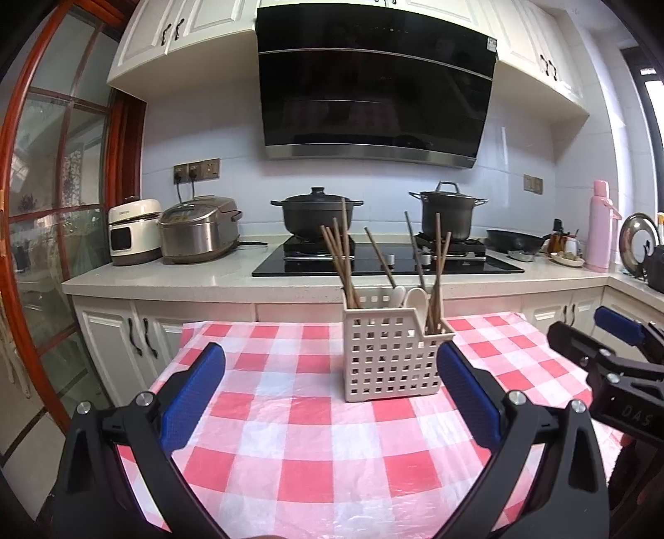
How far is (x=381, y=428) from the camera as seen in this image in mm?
281

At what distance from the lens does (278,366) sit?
42.0 cm

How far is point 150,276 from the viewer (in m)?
0.618

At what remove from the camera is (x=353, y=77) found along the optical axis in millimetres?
720

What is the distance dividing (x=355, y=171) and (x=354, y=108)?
30.1cm

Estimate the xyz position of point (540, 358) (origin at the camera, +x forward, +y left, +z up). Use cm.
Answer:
(36.8, -42.1, -17.1)

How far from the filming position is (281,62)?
66.4 centimetres

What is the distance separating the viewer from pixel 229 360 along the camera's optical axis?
42.7cm

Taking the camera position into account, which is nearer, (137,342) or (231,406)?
(231,406)

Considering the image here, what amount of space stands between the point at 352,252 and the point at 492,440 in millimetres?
730

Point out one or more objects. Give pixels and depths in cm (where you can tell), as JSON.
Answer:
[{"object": "glass door", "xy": [45, 232]}, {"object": "cream slotted utensil basket", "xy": [391, 359], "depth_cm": 31.3}, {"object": "red-and-white checked table", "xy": [315, 447], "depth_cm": 25.3}, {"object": "black hob", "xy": [372, 266]}]

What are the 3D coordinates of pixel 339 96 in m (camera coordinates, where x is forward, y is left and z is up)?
(0.775, -0.030, 0.645)

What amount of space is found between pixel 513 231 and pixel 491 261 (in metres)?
0.606

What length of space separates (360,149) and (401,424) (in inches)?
37.43

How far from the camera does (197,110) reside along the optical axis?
0.938m

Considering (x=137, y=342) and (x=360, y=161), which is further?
(x=360, y=161)

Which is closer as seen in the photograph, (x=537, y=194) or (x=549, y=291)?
(x=549, y=291)

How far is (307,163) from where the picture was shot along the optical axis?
40.98 inches
